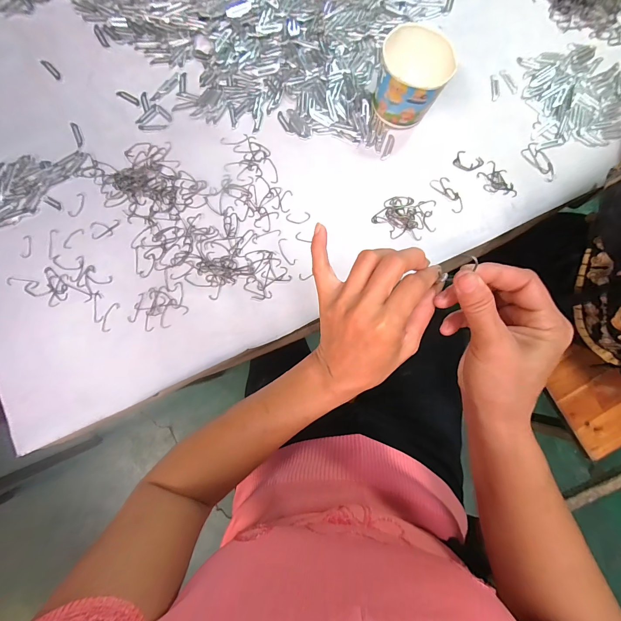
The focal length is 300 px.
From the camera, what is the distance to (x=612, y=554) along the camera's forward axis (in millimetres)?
1079

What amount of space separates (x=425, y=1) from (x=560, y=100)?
25.3 cm

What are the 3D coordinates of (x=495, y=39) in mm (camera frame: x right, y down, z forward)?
(281, -411, 453)

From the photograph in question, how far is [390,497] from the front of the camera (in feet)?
1.030

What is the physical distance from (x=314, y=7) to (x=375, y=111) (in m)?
0.185

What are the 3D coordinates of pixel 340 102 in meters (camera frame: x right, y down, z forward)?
(0.043, -0.298, 0.428)

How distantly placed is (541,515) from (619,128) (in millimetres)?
543

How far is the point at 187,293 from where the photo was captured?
0.398 meters

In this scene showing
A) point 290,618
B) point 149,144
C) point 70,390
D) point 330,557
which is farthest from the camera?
point 149,144

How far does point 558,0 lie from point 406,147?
1.103ft

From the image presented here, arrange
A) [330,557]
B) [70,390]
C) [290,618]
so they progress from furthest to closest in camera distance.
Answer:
[70,390] → [330,557] → [290,618]

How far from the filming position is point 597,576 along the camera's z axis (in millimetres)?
228

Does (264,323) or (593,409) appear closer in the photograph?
(264,323)

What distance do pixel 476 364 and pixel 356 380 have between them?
0.085 metres

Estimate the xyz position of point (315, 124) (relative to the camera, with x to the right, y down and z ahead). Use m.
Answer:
(0.007, -0.270, 0.433)

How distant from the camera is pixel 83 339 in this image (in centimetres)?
39.0

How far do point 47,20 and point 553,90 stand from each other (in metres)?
0.756

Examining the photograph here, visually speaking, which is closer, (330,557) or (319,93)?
(330,557)

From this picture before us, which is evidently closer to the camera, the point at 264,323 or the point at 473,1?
the point at 264,323

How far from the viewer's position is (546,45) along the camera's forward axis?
45.3 cm

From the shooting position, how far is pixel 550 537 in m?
0.223

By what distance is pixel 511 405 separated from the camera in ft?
0.663

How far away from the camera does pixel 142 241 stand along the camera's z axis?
1.334ft
